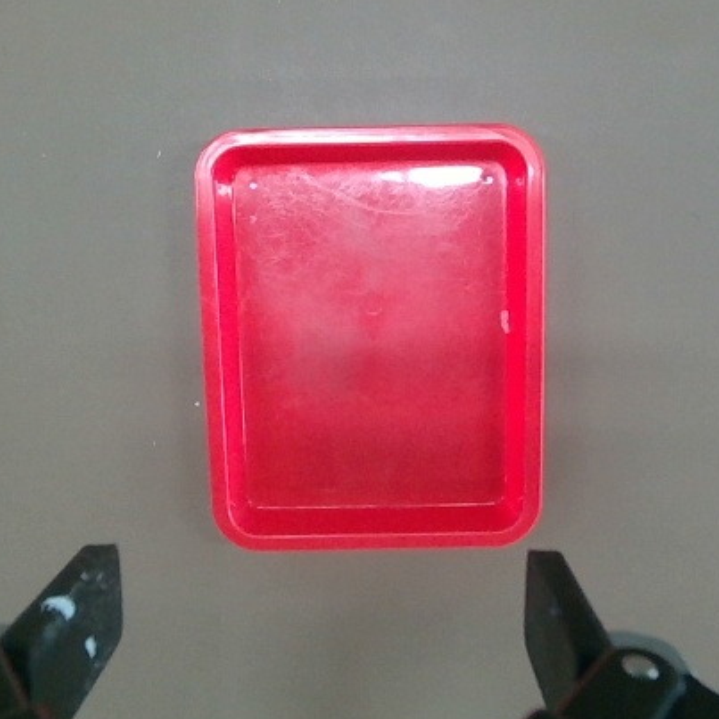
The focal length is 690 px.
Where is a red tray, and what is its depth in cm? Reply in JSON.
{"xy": [373, 256], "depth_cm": 55.8}
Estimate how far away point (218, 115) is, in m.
0.547
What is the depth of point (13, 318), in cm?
56.8
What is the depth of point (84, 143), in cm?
55.0
